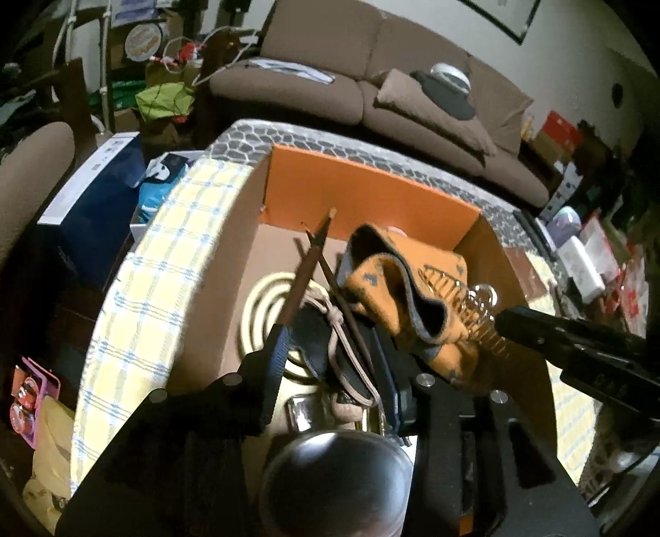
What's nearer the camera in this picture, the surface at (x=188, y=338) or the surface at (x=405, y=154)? the surface at (x=188, y=338)
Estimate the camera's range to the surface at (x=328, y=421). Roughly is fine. ~144 millimetres
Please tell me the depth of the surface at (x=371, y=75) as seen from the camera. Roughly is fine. ~1089 millimetres
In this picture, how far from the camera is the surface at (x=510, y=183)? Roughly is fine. ~991 millimetres
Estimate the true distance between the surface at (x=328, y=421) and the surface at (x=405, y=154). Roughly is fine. ~994 millimetres
